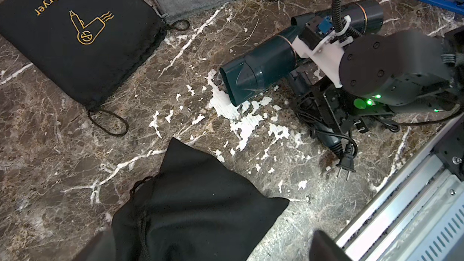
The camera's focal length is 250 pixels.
To have a horizontal scan of the image reach the black pouch near (77, 32) only after the teal dryer near (263, 66), should it begin at the right or left edge? Answer: Right.
If a vertical line is drawn on the image halfway between the teal dryer near (263, 66) and the black pouch near (77, 32), is the teal dryer near (263, 66) to its left or right? Answer: Right.
